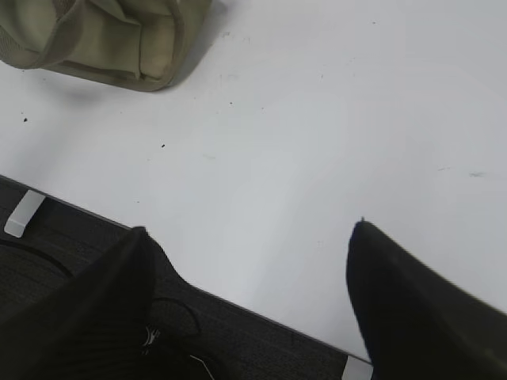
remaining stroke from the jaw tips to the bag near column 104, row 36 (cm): 31
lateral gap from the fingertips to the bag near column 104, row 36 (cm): 14 left
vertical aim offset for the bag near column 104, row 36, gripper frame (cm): 4 up
